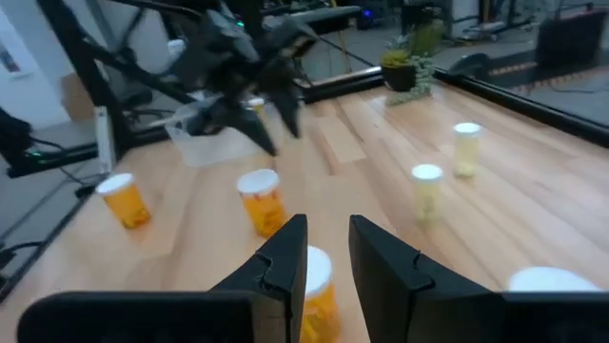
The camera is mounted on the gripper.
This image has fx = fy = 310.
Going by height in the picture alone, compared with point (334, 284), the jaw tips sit higher.
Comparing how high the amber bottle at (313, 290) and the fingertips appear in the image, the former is lower.
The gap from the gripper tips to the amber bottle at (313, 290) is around 104 mm.
